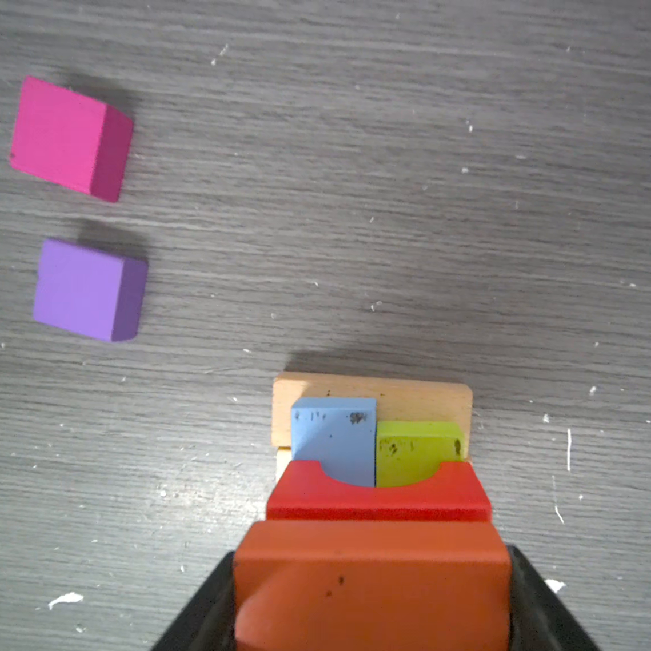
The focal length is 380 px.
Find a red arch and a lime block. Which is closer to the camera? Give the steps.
Red arch: pixel (378, 496), depth ≈ 10.5 cm
Lime block: pixel (415, 449), depth ≈ 12.9 cm
Depths: 10.5 < 12.9
Closer: red arch
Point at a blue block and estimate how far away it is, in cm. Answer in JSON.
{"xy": [332, 436], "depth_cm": 12.9}
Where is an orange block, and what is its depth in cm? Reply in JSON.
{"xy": [370, 599], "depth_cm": 7.8}
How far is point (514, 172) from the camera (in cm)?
14.7
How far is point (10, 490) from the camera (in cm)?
16.4
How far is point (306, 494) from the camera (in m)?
0.106
